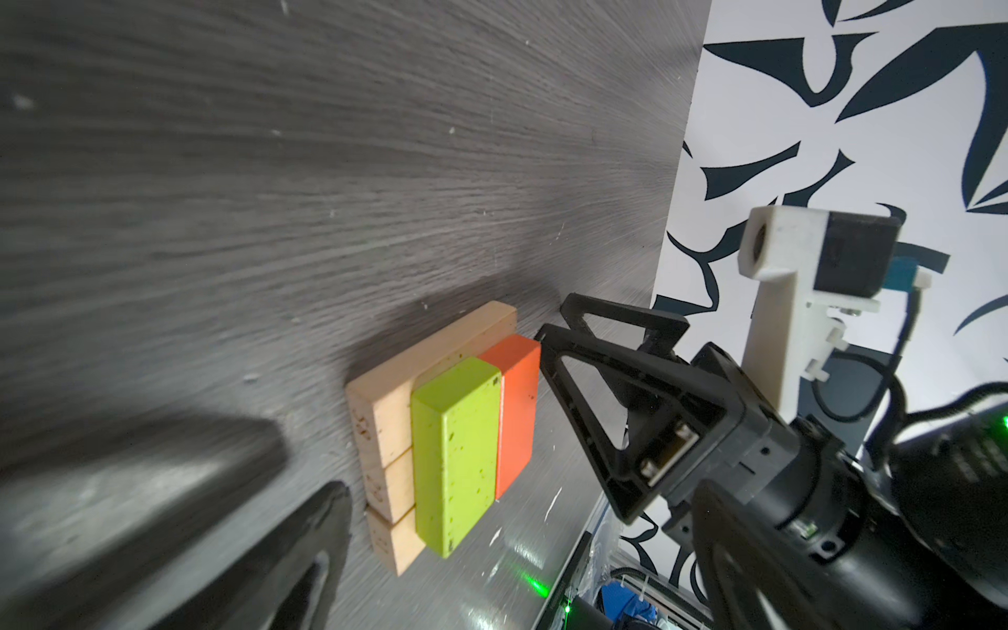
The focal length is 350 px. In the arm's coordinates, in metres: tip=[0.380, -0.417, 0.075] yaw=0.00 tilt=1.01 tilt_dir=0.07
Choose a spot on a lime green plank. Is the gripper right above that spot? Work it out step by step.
Lime green plank: at (457, 405)
Where the gripper would land: (429, 454)
Error right in the picture ≈ 0.009 m
Error up in the picture ≈ 0.014 m
Picture right, in the arm's axes = (cos(yaw), sin(yaw)) = (cos(0.00), sin(0.00)) = (1.000, 0.000)
Picture up, in the arm's axes = (-sin(yaw), cos(yaw)) = (0.000, 1.000)
Move = error right × picture right + error up × picture up = 0.009 × (1.000, 0.000) + 0.014 × (0.000, 1.000) = (0.009, 0.014) m
Goal = tip + move = (0.380, -0.417) + (0.009, 0.014) = (0.389, -0.403) m
Distance to move = √(0.009² + 0.014²) = 0.017 m
Lined up (within 0.02 m)? 0.017 < 0.02, so yes
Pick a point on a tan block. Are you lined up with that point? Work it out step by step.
Tan block: at (397, 543)
Where the gripper would land: (429, 454)
Error right in the picture ≈ -0.008 m
Error up in the picture ≈ -0.037 m
Picture right, in the arm's axes = (cos(yaw), sin(yaw)) = (cos(0.00), sin(0.00)) = (1.000, 0.000)
Picture up, in the arm's axes = (-sin(yaw), cos(yaw)) = (0.000, 1.000)
Move = error right × picture right + error up × picture up = -0.008 × (1.000, 0.000) + (-0.037) × (0.000, 1.000) = (-0.008, -0.037) m
Goal = tip + move = (0.380, -0.417) + (-0.008, -0.037) = (0.372, -0.454) m
Distance to move = √((-0.008)² + (-0.037)²) = 0.038 m
Lined up (within 0.02 m)? 0.038 ≥ 0.02, so no
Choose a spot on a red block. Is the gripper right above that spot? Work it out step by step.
Red block: at (512, 355)
Where the gripper would land: (429, 454)
Error right in the picture ≈ 0.046 m
Error up in the picture ≈ 0.011 m
Picture right, in the arm's axes = (cos(yaw), sin(yaw)) = (cos(0.00), sin(0.00)) = (1.000, 0.000)
Picture up, in the arm's axes = (-sin(yaw), cos(yaw)) = (0.000, 1.000)
Move = error right × picture right + error up × picture up = 0.046 × (1.000, 0.000) + 0.011 × (0.000, 1.000) = (0.046, 0.011) m
Goal = tip + move = (0.380, -0.417) + (0.046, 0.011) = (0.426, -0.406) m
Distance to move = √(0.046² + 0.011²) = 0.047 m
Lined up (within 0.02 m)? 0.047 ≥ 0.02, so no
